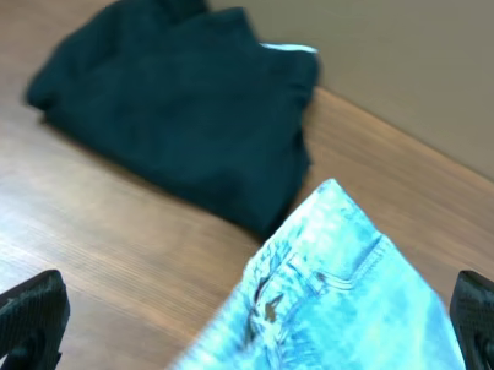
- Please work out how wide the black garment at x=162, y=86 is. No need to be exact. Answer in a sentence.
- I'd say 29 centimeters.
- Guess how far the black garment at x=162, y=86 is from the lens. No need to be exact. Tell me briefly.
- Looks like 42 centimeters.
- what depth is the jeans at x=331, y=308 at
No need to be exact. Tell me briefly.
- Roughly 40 centimeters.
